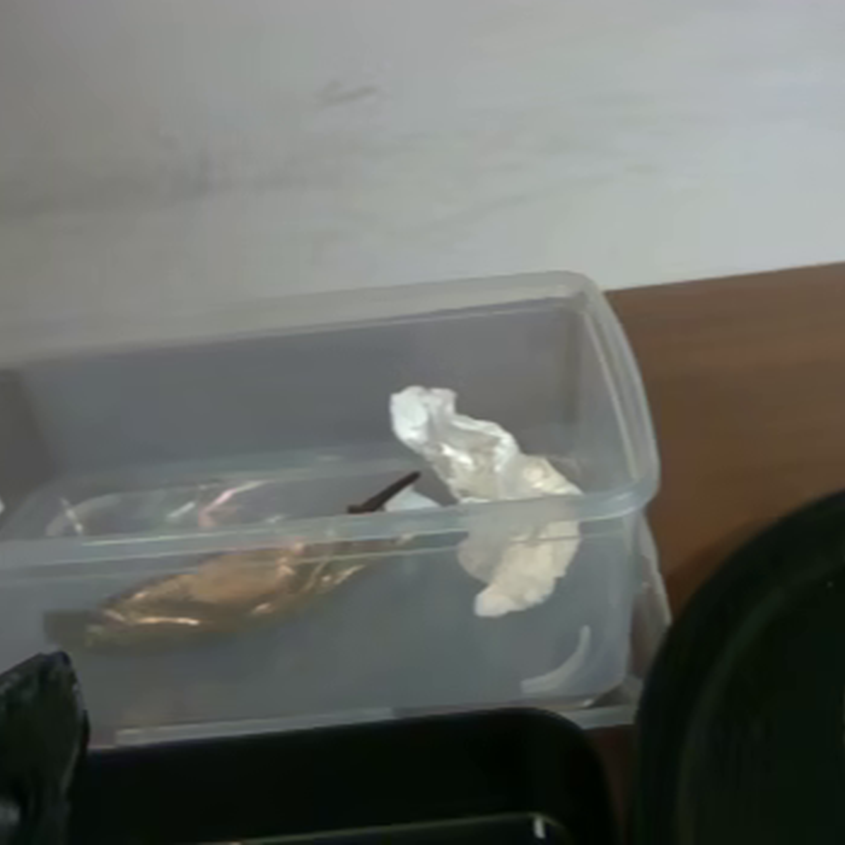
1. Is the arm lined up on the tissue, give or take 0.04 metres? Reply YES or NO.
NO.
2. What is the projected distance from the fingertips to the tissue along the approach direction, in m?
0.130 metres.
